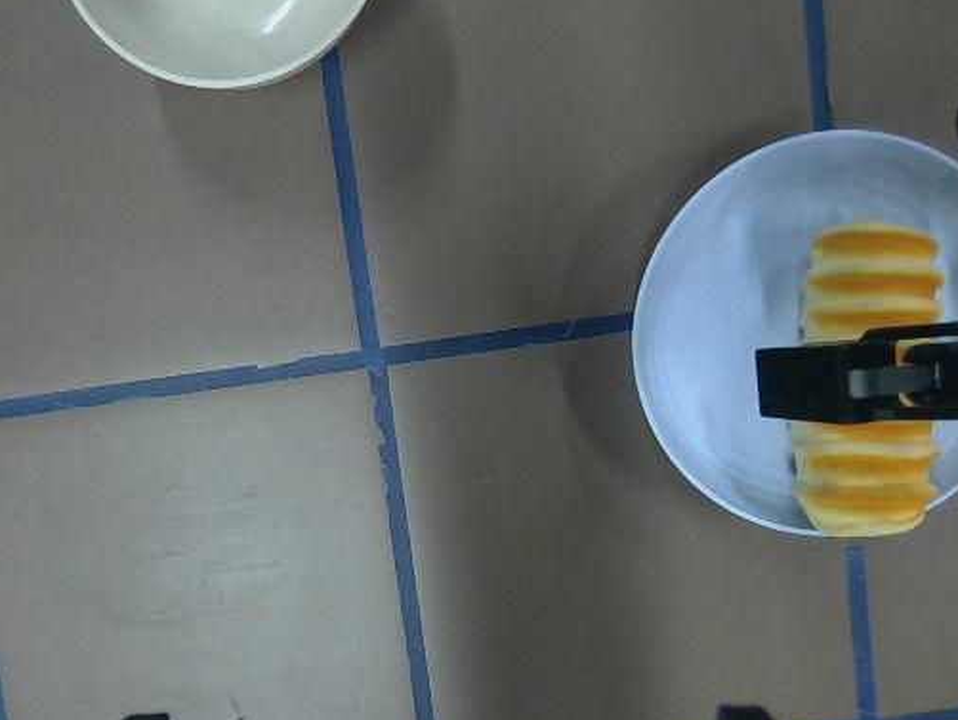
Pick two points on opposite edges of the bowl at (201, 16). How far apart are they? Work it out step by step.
Real size ~ 12.0 cm
Edges: (84, 18), (354, 18)
Apparent size = 354 - 84 = 270 px
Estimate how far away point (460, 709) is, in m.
0.491
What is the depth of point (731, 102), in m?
0.450
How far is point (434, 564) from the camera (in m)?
0.482
